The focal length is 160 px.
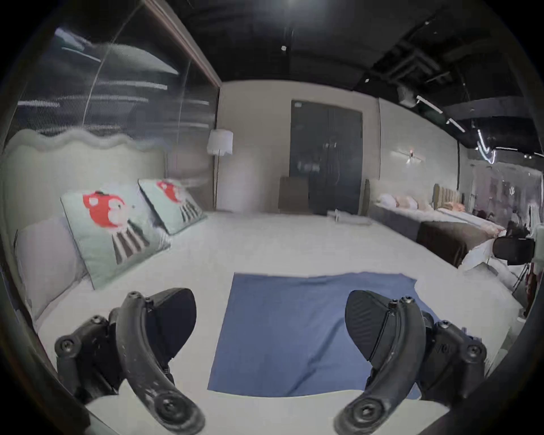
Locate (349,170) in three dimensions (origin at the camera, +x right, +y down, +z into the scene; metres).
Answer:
(1.476, -0.894, 2.785)

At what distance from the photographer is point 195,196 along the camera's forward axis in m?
2.118

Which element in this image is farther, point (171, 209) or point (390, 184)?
point (390, 184)

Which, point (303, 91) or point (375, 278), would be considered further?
point (303, 91)

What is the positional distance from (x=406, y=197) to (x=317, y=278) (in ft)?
10.401

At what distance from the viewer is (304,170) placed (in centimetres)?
279.1

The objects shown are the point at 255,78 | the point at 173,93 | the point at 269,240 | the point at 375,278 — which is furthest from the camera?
the point at 255,78

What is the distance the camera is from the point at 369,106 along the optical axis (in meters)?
2.428

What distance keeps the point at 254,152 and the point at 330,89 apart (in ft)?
6.640

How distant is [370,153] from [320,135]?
1114 millimetres

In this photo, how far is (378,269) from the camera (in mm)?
521

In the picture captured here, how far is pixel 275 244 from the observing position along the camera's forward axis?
2.487 feet

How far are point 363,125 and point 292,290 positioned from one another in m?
3.428

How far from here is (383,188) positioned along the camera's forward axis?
8.565ft

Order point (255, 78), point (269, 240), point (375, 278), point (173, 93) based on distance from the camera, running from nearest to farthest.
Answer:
point (375, 278) < point (269, 240) < point (173, 93) < point (255, 78)

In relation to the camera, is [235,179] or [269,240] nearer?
[269,240]

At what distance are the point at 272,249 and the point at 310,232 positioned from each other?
0.325 metres

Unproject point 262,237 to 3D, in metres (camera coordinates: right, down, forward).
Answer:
(-0.054, 0.107, 0.846)

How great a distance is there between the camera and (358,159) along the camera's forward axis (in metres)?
2.726

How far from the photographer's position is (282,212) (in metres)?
1.943

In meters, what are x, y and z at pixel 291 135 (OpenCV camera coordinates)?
(0.334, -1.463, 2.638)

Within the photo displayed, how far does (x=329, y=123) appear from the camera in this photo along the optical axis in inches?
101.08

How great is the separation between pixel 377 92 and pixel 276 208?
3.470m
